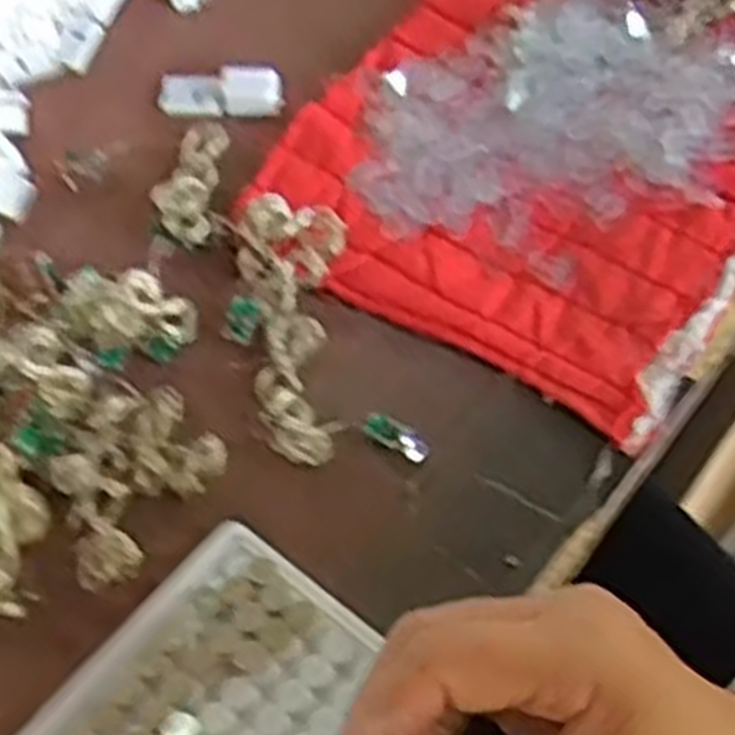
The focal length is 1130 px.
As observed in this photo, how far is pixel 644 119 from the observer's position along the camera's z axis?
526mm

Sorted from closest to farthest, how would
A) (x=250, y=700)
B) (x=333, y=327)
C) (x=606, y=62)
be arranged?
(x=250, y=700) < (x=333, y=327) < (x=606, y=62)

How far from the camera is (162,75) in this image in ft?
1.874

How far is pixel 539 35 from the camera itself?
550 millimetres

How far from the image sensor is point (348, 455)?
461 millimetres

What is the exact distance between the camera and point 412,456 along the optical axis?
0.454m

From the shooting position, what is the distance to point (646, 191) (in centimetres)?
51.2

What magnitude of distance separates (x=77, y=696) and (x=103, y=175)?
0.243 m

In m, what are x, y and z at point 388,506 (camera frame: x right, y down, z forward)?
(0.009, 0.056, 0.452)

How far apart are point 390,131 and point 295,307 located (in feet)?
0.350

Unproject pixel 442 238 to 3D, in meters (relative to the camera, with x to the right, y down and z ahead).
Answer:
(0.034, -0.057, 0.509)

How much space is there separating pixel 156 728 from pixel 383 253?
0.718 ft

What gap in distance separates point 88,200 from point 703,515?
0.861 metres

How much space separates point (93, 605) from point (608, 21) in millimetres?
363

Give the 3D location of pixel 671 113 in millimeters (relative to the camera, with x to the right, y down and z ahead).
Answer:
(143, -119, 529)

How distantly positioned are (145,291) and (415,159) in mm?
138

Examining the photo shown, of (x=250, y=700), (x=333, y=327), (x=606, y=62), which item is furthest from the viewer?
(x=606, y=62)

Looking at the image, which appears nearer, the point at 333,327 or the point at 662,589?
the point at 333,327

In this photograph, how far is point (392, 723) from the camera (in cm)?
27.5

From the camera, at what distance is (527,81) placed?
0.543 m

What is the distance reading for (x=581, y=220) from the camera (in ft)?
1.662

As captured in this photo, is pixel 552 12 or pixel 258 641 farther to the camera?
pixel 552 12
